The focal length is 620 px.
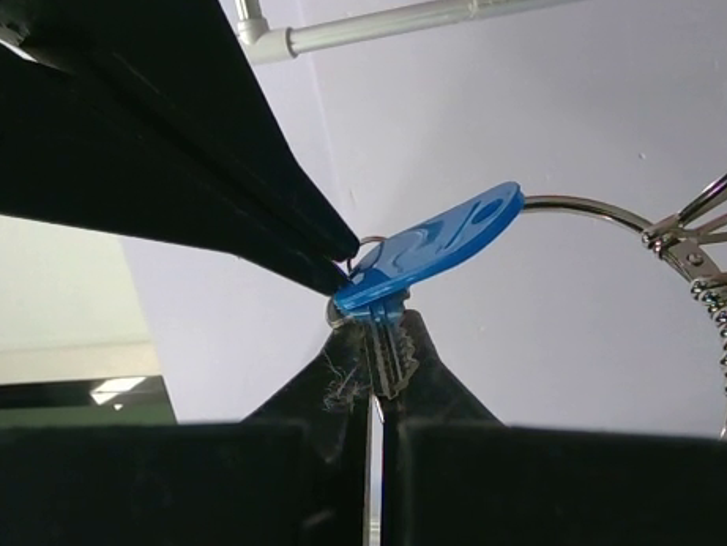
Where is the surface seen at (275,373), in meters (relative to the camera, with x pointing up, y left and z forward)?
(-0.145, 0.128, 0.910)

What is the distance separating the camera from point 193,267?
0.88m

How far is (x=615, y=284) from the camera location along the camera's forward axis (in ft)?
2.29

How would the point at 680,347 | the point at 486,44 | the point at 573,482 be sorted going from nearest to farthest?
1. the point at 573,482
2. the point at 486,44
3. the point at 680,347

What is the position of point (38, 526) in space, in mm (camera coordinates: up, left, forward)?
(-13, 17, 33)

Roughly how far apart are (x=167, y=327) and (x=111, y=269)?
6.82 inches

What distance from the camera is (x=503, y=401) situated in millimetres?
795

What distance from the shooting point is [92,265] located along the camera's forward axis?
1.03m

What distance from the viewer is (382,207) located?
0.76 metres

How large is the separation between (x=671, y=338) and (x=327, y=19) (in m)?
0.54

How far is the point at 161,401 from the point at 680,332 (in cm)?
83.3

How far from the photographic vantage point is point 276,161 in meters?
0.11

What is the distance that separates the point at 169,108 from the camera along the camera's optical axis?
96mm

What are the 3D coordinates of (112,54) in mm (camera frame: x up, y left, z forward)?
(32, 36, 89)

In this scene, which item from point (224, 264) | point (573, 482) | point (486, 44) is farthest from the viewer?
point (224, 264)

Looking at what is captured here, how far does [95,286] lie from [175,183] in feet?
3.38

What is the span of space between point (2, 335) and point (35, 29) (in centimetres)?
123.8

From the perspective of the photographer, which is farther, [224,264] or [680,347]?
[224,264]

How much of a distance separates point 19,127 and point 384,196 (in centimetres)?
67.4

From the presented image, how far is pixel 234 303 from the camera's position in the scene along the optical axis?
88.0cm

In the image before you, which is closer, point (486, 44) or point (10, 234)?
point (486, 44)

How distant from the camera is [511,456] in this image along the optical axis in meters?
0.03

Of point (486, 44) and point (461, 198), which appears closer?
point (486, 44)
